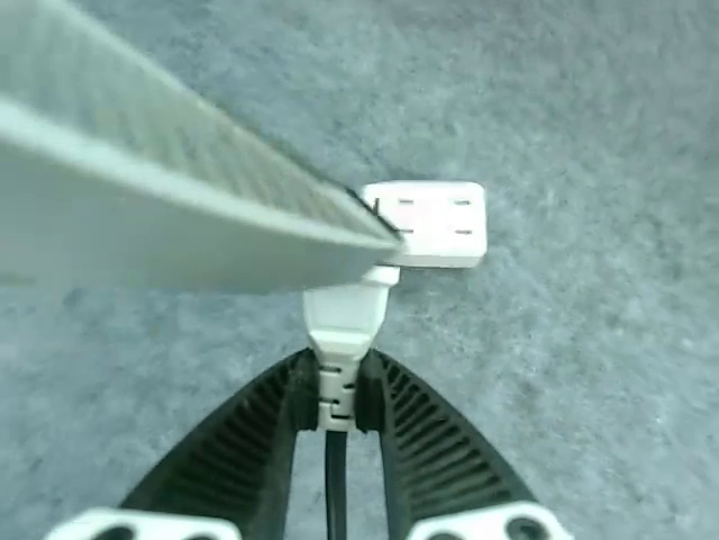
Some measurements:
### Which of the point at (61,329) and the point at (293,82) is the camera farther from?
point at (293,82)

